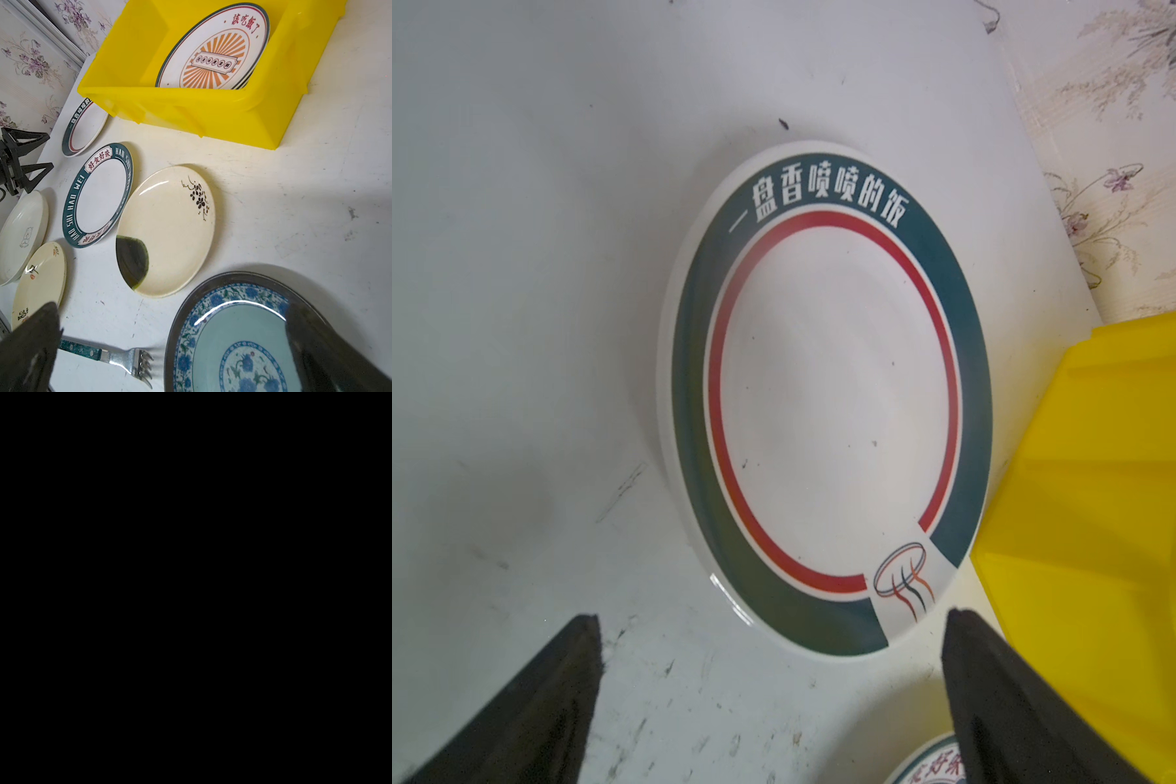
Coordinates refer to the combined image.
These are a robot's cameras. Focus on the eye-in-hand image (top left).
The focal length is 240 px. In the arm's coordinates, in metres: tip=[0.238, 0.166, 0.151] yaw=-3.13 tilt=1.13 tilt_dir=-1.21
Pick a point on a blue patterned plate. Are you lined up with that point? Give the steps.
Blue patterned plate: at (233, 339)
Going straight down, the gripper lands at: (271, 323)
Error right in the picture: about -0.036 m
Error up in the picture: about -0.011 m
Picture right, in the arm's axes = (cos(yaw), sin(yaw)) = (cos(-3.13), sin(-3.13)) = (-1.000, -0.012)
Picture up, in the arm's axes = (-sin(yaw), cos(yaw)) = (0.012, -1.000)
Move = error right * picture right + error up * picture up = -0.036 * (-1.000, -0.012) + (-0.011) * (0.012, -1.000) = (0.036, 0.011) m
Goal = tip + move = (0.238, 0.166) + (0.036, 0.011) = (0.274, 0.177) m
Distance to move = sqrt(0.036^2 + 0.011^2) = 0.038 m
Lined up (within 0.02 m)? 0.038 >= 0.02, so no
